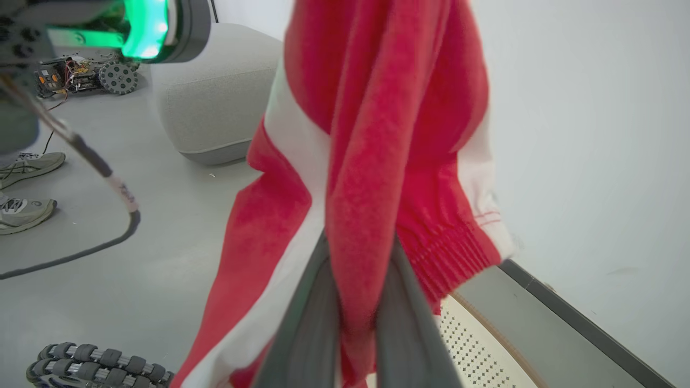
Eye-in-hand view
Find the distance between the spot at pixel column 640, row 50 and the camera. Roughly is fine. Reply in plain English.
Maybe 326mm.
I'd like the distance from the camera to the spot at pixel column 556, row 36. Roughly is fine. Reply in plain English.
Its depth is about 403mm.
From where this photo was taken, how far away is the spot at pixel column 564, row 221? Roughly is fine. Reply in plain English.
The depth is 472mm.
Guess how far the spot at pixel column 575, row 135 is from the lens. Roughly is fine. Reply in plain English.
About 418mm from the camera.
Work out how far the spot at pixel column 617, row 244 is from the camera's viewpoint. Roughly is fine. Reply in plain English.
The spot at pixel column 617, row 244 sits about 413mm away.
